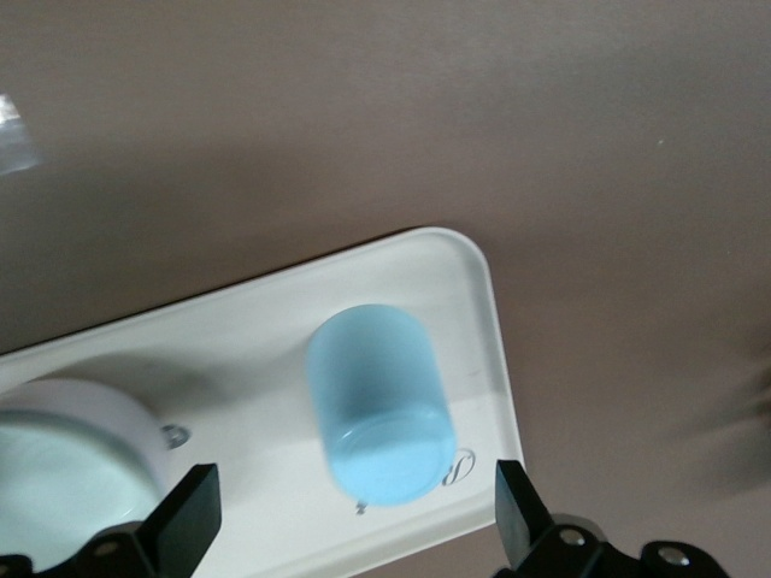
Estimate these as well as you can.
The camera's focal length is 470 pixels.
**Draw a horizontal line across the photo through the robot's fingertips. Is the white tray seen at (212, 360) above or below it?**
above

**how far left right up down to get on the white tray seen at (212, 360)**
0.088 meters left, 0.017 meters up

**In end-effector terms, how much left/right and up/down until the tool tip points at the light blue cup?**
0.003 meters right, 0.022 meters up

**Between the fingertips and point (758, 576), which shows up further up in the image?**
the fingertips

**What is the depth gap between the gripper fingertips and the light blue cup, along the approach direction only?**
0.050 meters

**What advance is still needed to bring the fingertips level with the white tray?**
0.096 meters

